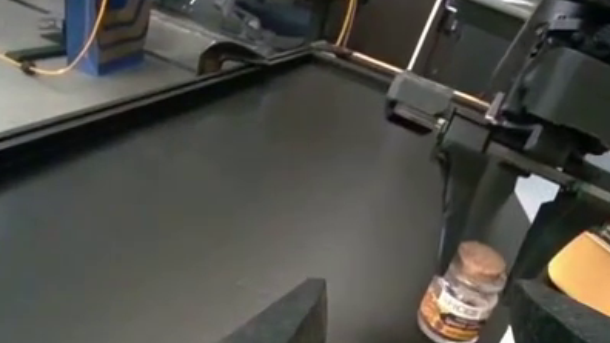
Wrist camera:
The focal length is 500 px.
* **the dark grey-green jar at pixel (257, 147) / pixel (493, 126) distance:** dark grey-green jar not visible
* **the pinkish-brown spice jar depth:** 28 cm
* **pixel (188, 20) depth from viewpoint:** 371 cm
